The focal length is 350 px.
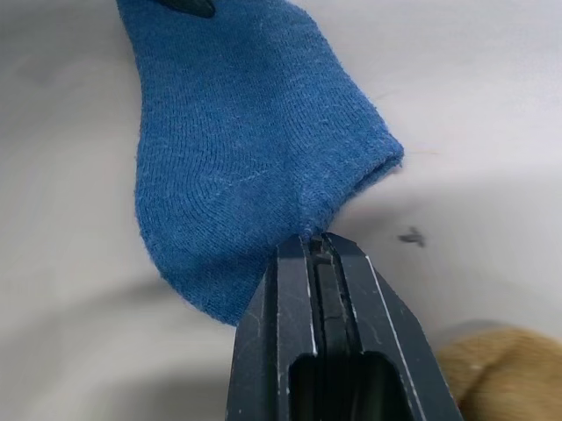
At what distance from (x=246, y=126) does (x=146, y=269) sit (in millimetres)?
57

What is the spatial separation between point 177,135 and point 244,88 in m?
0.03

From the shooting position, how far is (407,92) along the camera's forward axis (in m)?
0.14

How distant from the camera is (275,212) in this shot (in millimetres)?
101

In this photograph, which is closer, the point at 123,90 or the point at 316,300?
the point at 316,300

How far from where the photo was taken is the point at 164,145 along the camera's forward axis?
115 mm

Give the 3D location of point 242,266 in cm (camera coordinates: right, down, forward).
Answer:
(-0.9, 1.5, 9.5)

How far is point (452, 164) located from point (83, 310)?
127 mm

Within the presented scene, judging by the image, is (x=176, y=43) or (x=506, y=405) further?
(x=176, y=43)

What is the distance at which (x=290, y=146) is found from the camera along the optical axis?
111 mm

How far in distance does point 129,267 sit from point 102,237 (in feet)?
0.05

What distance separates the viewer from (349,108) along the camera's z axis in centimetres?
11.5

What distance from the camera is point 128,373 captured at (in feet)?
0.29

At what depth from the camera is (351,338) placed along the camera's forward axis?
0.199 ft

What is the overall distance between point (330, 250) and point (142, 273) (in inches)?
2.21

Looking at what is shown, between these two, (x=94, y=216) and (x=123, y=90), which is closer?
(x=94, y=216)

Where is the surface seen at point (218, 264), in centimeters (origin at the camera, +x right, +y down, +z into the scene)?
(-1.6, 1.5, 9.6)

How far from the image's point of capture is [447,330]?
0.308 ft

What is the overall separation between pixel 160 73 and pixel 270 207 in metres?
0.07

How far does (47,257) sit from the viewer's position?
0.339 feet

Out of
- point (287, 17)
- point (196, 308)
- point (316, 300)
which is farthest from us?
point (287, 17)

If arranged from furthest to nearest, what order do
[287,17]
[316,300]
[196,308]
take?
[287,17] → [196,308] → [316,300]

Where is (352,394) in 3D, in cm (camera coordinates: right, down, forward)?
(1.4, 3.3, 6.1)
